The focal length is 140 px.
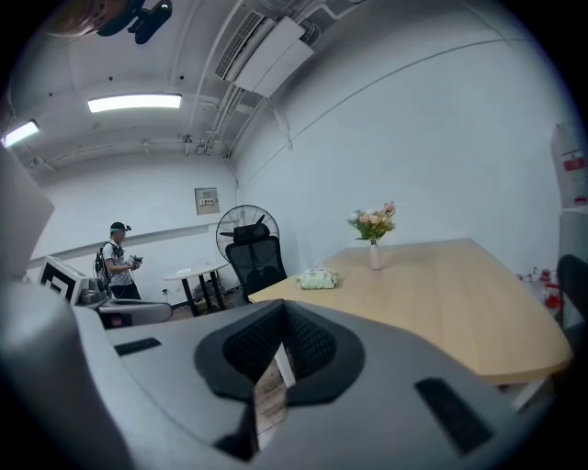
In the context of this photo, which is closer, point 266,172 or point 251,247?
point 251,247

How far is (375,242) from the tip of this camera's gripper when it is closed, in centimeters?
64.2

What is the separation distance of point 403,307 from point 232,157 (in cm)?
355.0

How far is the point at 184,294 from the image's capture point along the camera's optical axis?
2.172 m

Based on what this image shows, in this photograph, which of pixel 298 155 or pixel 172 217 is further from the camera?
pixel 172 217

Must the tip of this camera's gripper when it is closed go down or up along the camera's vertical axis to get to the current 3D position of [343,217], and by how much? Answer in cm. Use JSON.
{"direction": "up", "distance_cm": 22.1}

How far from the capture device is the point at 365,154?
974 mm

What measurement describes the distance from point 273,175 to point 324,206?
3.233ft

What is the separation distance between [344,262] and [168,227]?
2785mm

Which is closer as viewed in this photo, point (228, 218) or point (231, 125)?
point (228, 218)

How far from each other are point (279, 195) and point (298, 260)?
3.042 ft

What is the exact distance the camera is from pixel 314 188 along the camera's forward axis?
1433 mm

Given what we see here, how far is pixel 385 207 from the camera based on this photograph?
1.704ft

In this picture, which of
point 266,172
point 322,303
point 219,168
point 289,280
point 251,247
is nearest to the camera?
point 322,303

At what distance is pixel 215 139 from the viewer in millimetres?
2211

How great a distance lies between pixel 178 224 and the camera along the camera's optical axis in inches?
84.60

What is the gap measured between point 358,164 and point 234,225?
144.6 centimetres

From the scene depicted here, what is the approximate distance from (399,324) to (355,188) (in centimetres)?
110.0

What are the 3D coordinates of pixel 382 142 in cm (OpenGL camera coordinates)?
(73.2, 72.1, -84.5)

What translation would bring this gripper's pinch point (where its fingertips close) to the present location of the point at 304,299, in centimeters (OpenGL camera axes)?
(6.7, -19.4, -39.3)

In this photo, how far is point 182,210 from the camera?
220.2 cm

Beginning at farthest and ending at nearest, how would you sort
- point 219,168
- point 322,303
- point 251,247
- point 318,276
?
point 219,168 > point 251,247 > point 318,276 > point 322,303

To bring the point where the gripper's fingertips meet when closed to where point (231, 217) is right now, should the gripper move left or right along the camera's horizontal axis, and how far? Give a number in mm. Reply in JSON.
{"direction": "left", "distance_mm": 669}

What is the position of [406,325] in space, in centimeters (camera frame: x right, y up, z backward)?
(27.7, -21.3, -23.4)

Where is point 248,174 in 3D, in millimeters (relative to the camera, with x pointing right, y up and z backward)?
(-758, 1135, -2444)

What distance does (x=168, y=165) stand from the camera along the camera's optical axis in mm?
2024

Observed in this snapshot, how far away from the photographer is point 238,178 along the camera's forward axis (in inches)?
109.81
